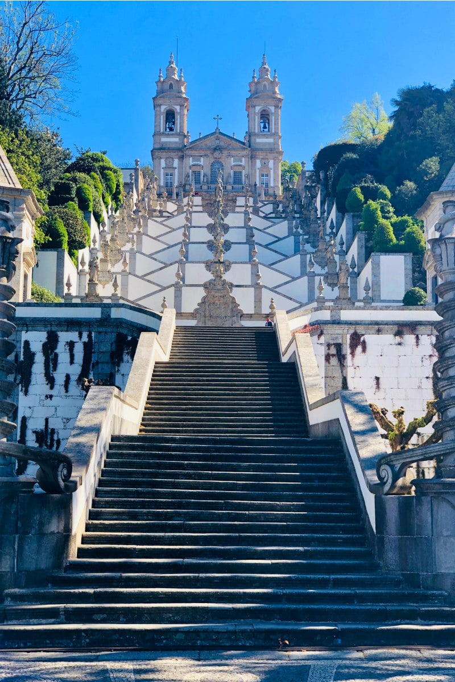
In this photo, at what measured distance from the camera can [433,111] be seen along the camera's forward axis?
139 ft

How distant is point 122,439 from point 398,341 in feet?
29.6

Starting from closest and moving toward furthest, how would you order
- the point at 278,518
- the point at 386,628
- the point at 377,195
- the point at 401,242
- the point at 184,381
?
the point at 386,628
the point at 278,518
the point at 184,381
the point at 401,242
the point at 377,195

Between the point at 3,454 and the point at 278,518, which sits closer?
the point at 3,454

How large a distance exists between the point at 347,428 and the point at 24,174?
62.1 ft

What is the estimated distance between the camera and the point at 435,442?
9727 mm

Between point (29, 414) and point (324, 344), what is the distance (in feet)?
22.3

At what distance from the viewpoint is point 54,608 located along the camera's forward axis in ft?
25.0

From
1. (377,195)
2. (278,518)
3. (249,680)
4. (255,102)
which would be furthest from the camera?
(255,102)

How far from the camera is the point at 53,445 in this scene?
58.1ft

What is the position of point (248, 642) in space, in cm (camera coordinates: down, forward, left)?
(268, 727, -19)

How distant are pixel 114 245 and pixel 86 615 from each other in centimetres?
3286

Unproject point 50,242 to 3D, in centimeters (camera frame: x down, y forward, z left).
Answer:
(-376, 3138, 680)

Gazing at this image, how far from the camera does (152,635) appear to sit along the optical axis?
287 inches

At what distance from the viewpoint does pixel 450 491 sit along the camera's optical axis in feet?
27.4

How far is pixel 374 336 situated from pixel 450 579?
1076 cm

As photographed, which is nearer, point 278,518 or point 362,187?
point 278,518

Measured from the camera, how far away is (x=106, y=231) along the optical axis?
44.6 m

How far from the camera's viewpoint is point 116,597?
7.91 metres

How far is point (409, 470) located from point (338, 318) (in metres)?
10.2

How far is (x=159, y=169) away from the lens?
75.1 meters

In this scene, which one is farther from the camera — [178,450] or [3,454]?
[178,450]

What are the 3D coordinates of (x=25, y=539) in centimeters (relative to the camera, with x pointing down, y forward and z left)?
(201, 829, 204)
